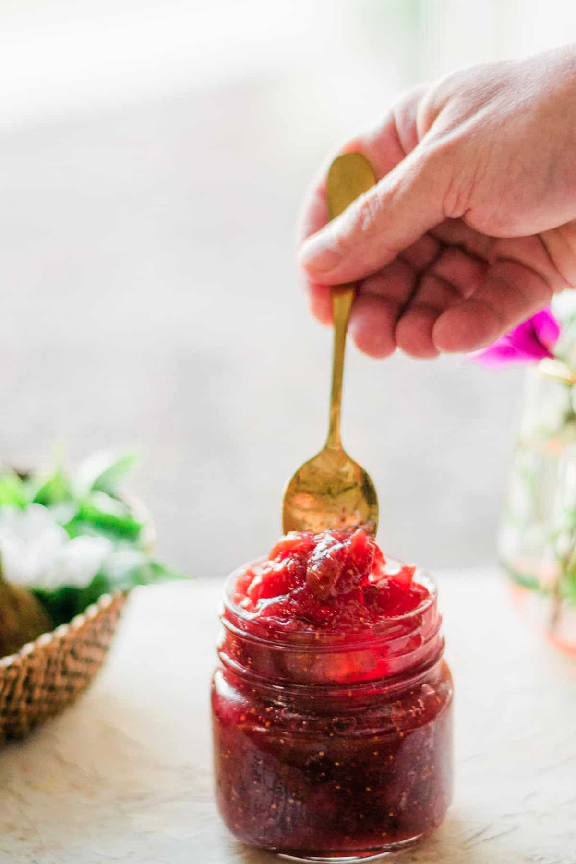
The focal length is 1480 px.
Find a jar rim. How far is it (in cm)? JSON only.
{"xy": [328, 639], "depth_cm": 42.6}
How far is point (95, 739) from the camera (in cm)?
51.5
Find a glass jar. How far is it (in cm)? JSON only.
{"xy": [333, 733], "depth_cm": 42.8}
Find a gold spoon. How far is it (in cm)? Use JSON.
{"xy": [334, 466], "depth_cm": 49.0}
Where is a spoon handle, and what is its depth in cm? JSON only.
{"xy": [342, 295], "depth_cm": 52.0}
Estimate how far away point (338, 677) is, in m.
0.429
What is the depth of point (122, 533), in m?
0.572
